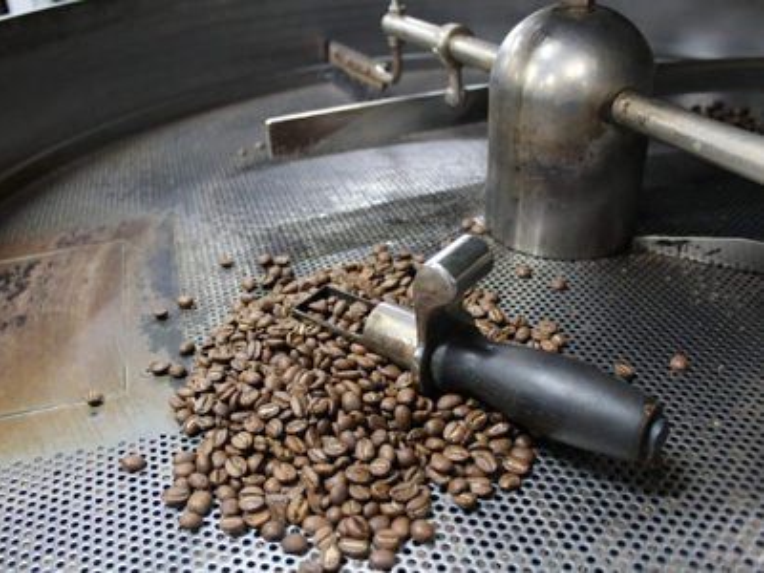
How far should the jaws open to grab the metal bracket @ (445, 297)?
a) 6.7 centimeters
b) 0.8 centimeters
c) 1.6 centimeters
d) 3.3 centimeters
d
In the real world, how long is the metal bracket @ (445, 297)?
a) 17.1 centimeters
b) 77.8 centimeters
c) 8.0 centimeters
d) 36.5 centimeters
c
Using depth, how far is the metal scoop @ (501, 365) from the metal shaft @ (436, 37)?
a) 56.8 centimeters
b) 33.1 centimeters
b
